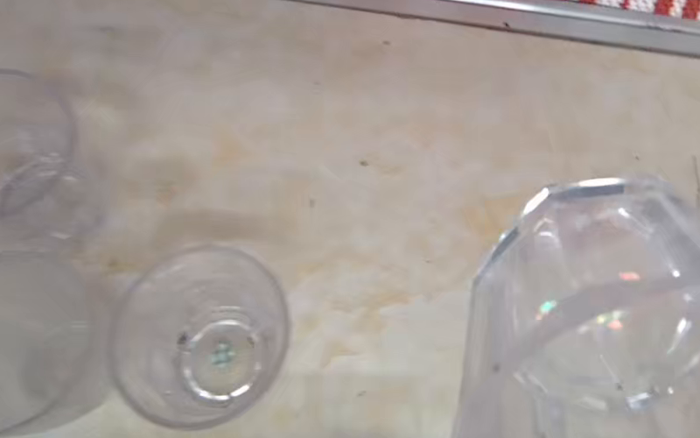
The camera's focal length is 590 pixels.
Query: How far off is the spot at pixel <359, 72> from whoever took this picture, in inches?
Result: 18.5in
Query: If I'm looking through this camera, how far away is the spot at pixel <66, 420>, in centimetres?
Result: 38.0cm
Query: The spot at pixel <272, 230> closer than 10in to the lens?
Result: no
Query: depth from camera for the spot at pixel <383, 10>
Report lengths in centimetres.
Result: 49.1cm
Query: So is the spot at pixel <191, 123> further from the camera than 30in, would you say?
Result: no
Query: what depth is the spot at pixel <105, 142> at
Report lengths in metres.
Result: 0.437m
